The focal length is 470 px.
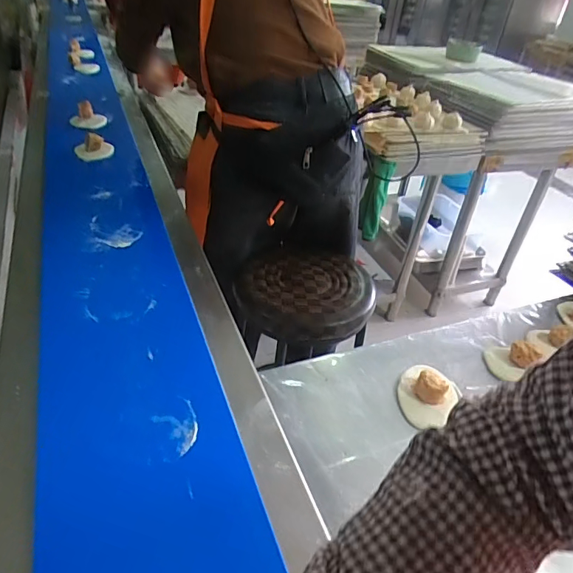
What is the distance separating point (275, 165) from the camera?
89.5 centimetres

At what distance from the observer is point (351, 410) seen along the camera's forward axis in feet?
1.978

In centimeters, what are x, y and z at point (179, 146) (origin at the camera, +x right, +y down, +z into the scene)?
(-26.7, -35.0, 116.3)

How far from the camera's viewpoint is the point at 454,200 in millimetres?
2269

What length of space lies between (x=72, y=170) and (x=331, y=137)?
0.578 m

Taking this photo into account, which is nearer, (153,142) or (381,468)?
(381,468)

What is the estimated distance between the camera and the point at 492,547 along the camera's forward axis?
268 millimetres

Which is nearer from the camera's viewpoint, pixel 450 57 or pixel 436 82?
pixel 436 82

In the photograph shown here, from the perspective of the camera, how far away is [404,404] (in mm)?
614

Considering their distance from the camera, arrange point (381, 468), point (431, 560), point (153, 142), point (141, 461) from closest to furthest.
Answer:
point (431, 560)
point (141, 461)
point (381, 468)
point (153, 142)

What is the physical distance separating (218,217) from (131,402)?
0.560 m

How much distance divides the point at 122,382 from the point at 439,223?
1.938 meters

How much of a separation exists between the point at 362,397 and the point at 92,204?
0.633m

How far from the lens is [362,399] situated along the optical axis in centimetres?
61.6

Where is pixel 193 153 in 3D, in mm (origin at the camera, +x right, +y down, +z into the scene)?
(-216, -306, 1075)

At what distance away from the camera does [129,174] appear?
1028 mm

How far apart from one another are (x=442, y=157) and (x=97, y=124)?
102.5 cm

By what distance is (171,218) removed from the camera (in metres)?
0.881

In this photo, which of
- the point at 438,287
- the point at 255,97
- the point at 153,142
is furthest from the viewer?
the point at 438,287

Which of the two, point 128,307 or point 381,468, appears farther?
point 128,307

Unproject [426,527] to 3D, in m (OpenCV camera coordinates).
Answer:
(0.081, 0.140, 0.271)

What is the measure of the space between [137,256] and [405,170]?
95.8 centimetres

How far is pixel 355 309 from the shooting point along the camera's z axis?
1007 mm
